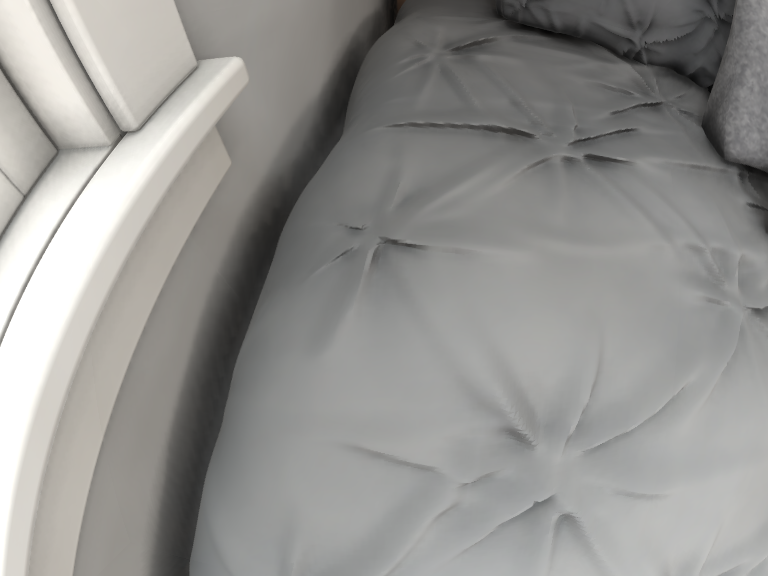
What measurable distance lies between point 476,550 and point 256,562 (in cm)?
15.9

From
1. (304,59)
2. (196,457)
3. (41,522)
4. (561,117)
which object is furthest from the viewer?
(304,59)

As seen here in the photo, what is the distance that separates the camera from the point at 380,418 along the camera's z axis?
0.231 m

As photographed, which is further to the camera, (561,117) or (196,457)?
(561,117)

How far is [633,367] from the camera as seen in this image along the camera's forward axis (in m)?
0.233

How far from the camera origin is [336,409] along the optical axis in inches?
9.26

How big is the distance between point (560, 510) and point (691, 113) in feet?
1.825

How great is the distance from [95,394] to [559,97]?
1.771 ft

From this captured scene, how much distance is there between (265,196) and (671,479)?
470 mm

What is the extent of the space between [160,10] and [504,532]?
406mm

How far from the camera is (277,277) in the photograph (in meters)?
0.310

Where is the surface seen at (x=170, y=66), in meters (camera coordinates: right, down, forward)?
(-0.140, -0.145, 0.189)

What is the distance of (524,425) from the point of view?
22.0 centimetres

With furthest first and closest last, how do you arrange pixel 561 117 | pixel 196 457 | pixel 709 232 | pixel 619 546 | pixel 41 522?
pixel 561 117 > pixel 196 457 > pixel 709 232 > pixel 619 546 > pixel 41 522

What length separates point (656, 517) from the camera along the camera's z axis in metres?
0.184

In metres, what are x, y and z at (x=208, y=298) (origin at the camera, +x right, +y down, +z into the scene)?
(-0.168, 0.010, 0.332)

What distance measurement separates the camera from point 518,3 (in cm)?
42.0

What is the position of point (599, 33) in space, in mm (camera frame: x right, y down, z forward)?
(320, -378, 404)

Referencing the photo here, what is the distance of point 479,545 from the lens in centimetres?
20.3

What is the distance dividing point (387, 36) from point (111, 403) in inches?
22.24

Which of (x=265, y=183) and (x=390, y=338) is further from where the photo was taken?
(x=265, y=183)

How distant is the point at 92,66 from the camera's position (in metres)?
0.136

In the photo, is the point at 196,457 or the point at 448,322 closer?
the point at 448,322
